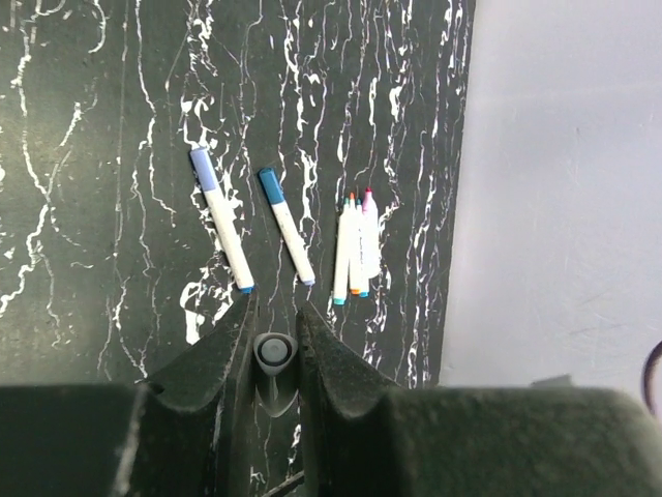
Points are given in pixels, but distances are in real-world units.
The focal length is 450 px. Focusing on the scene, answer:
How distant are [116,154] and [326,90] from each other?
0.23 metres

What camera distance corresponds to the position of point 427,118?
24.78 inches

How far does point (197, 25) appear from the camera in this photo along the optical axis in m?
0.30

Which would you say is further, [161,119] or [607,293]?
[607,293]

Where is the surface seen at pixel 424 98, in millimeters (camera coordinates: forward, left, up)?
(615, -123, 200)

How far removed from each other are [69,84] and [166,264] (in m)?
0.13

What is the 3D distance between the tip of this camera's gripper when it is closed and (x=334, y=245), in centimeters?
32.8

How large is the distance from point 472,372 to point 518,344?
9.3 centimetres

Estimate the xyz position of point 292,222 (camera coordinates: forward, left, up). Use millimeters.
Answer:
(393, 35, 23)

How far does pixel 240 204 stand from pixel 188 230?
0.179ft

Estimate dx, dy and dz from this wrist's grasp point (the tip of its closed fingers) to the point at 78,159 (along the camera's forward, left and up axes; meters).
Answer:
(0.097, 0.128, 0.072)

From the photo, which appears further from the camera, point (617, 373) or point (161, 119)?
point (617, 373)

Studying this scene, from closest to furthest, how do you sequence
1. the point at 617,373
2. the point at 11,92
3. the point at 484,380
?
1. the point at 11,92
2. the point at 617,373
3. the point at 484,380

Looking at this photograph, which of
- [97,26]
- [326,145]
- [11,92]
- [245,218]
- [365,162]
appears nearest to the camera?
[11,92]

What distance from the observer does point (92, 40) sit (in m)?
0.24

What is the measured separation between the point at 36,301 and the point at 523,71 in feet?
2.45

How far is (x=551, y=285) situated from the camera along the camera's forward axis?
0.72 meters

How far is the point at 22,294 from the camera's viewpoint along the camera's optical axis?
0.23 metres

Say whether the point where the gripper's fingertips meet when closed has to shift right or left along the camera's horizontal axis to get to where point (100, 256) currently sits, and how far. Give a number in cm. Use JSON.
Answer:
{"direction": "left", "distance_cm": 12.3}

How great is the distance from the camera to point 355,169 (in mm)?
490

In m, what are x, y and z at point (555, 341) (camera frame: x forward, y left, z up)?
(0.717, -0.340, -0.142)

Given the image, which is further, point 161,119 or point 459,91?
point 459,91

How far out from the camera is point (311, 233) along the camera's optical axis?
44.0 cm

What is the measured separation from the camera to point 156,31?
0.914 feet

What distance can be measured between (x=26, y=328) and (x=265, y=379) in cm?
19.0

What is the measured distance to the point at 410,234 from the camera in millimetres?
619

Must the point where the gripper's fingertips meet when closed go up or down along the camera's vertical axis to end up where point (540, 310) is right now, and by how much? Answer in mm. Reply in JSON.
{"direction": "down", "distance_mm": 75}
